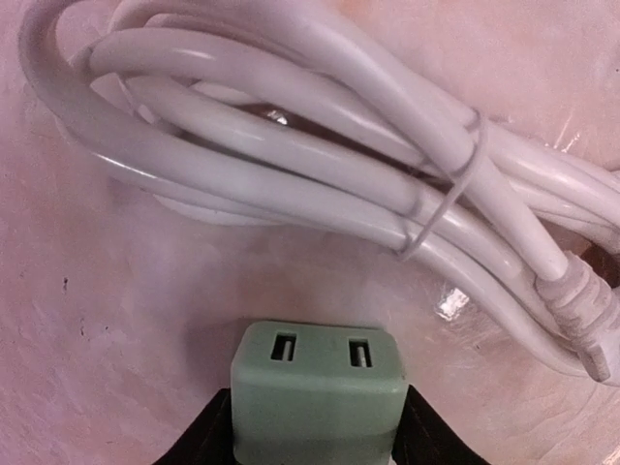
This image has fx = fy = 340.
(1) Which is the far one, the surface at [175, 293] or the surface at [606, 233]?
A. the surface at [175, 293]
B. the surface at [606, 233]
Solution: A
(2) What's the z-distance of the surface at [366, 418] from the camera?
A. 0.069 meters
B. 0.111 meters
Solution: A
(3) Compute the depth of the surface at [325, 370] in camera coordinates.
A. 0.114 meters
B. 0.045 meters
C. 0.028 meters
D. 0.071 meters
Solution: D
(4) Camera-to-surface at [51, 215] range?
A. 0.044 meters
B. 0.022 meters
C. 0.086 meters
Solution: C
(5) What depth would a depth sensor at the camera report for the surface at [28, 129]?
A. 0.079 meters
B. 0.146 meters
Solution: A
